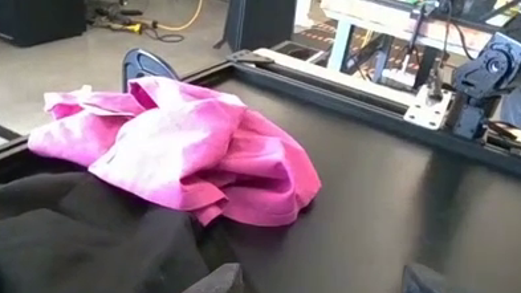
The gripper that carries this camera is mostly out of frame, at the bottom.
Relative to the camera, the magenta towel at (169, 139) sits at a depth of 34.5 centimetres.
The off-center distance of the magenta towel from the gripper centerline is 10.7 centimetres to the left.
